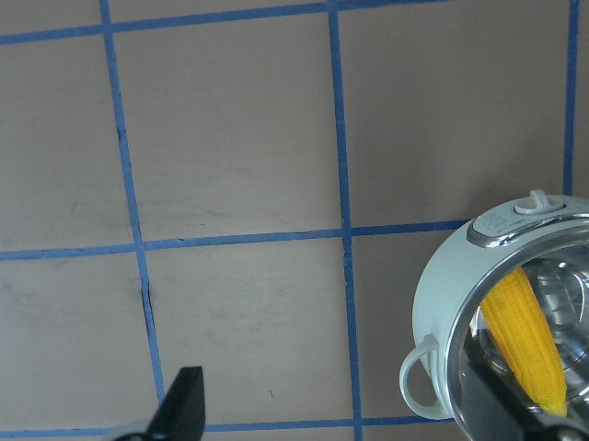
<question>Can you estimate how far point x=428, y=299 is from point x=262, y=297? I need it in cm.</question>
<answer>about 18.9 cm</answer>
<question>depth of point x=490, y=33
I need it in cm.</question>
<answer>about 43.6 cm</answer>
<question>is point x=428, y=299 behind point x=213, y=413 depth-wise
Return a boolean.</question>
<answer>false</answer>
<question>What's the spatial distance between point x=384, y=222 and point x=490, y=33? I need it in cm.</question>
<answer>about 22.4 cm</answer>
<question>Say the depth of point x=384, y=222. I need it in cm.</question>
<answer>about 47.7 cm</answer>
